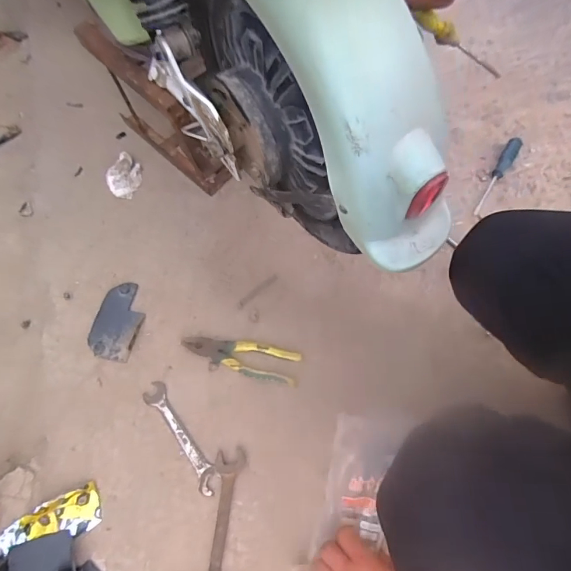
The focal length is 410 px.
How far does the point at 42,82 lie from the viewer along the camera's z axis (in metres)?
1.018

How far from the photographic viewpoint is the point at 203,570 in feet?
1.875

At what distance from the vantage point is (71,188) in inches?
34.49

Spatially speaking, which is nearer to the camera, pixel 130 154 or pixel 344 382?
pixel 344 382

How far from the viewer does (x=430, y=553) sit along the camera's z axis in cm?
31.0

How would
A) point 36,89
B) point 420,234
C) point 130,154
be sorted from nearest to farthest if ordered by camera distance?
point 420,234 → point 130,154 → point 36,89

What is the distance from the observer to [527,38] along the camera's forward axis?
0.933 meters

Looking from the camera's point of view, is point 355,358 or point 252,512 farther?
point 355,358

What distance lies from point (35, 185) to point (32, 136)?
0.460 feet

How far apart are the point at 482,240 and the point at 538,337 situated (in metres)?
0.119

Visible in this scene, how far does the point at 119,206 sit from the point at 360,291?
0.501 metres

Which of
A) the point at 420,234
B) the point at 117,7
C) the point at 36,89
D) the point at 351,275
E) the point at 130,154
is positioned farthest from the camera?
the point at 36,89

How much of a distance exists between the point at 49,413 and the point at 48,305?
196mm

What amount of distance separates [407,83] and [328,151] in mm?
79

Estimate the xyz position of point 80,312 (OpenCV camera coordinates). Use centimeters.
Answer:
(-35.3, 4.8, 74.9)

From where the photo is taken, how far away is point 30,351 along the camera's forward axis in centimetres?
73.5

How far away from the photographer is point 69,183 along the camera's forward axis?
880 millimetres

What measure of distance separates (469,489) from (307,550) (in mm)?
330

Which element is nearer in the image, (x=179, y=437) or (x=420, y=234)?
(x=420, y=234)

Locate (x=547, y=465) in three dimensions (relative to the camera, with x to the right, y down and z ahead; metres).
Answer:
(0.229, 0.157, 0.339)

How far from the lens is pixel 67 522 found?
1.991 ft

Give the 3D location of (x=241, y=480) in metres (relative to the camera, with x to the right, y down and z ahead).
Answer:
(-0.064, 0.293, 0.618)

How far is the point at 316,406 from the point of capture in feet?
2.163
